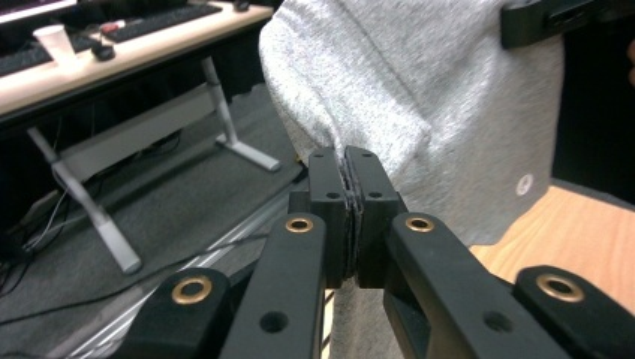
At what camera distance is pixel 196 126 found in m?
2.100

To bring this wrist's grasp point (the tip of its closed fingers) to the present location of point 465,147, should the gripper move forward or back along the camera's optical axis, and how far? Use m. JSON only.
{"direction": "forward", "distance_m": 0.058}

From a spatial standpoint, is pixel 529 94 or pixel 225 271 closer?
pixel 529 94

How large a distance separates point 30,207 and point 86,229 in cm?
37.9

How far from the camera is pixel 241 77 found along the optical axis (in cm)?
228.7

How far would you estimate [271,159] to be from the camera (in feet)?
5.494

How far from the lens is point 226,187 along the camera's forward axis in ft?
5.225

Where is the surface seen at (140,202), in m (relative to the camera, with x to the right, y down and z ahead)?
(-0.857, 0.116, 1.572)

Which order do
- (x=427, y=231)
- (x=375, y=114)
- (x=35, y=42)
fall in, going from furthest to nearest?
(x=35, y=42), (x=375, y=114), (x=427, y=231)

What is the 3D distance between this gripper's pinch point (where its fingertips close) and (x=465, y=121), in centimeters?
9.4

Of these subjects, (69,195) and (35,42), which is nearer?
(35,42)

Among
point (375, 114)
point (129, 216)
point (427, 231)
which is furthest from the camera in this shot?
point (129, 216)

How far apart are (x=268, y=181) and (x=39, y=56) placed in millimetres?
950

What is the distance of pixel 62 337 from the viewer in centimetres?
107.9

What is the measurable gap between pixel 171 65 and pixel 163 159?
3.487 feet

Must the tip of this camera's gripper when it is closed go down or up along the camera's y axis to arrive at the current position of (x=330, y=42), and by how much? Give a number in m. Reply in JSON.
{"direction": "up", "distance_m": 0.077}

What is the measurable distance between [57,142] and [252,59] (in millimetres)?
1321

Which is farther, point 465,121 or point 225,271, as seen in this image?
point 225,271

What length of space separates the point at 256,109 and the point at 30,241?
137.4 centimetres

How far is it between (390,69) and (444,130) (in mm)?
42

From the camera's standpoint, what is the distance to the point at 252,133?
195.7 cm

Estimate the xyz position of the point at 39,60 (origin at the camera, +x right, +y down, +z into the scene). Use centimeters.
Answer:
(-82.5, -35.4, 96.0)

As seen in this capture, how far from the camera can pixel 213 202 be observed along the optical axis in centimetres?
151.9

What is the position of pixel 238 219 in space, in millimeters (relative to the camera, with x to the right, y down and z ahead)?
(-337, 176, 1417)

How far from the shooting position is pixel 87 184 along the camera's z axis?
172.1 cm

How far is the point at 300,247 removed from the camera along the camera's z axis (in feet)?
0.220

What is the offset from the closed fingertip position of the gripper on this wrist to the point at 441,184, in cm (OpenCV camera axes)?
(5.5, -0.4, 5.8)
